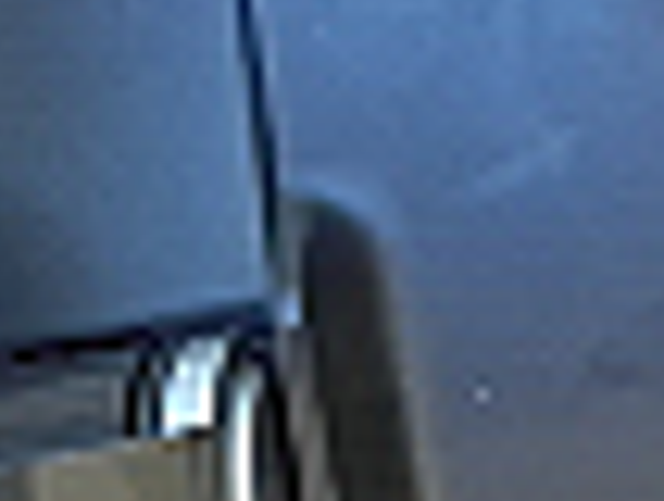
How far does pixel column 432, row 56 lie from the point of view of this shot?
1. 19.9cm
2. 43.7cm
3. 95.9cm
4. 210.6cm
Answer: 2. 43.7cm
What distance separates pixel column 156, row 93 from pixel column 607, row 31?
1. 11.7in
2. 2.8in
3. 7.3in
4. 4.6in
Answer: 3. 7.3in
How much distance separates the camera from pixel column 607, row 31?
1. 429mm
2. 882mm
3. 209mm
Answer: 1. 429mm
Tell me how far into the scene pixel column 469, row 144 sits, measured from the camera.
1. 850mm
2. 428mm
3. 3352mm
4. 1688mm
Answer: 2. 428mm
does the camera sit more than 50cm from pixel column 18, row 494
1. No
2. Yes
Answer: 1. No
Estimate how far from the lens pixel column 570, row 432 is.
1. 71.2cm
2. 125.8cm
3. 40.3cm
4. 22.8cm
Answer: 3. 40.3cm
